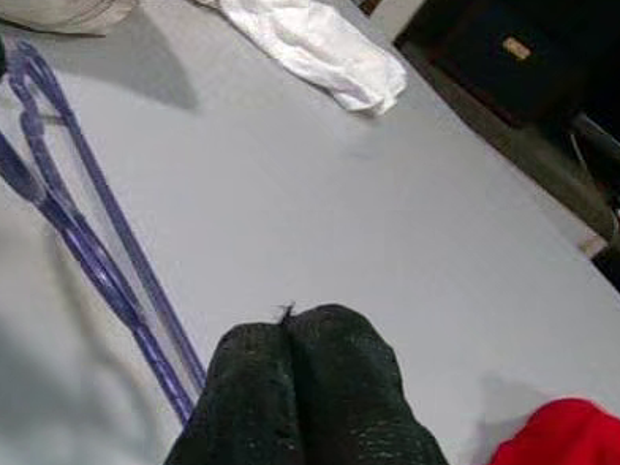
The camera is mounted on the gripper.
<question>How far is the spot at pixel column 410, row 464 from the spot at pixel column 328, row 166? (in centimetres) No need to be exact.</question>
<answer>40</answer>
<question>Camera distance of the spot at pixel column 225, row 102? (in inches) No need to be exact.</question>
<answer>17</answer>
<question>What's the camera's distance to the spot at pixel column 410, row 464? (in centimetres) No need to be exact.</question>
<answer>6</answer>
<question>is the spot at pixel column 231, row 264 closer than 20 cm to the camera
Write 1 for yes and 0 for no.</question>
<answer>0</answer>
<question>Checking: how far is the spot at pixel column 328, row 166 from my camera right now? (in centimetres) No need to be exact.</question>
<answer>46</answer>
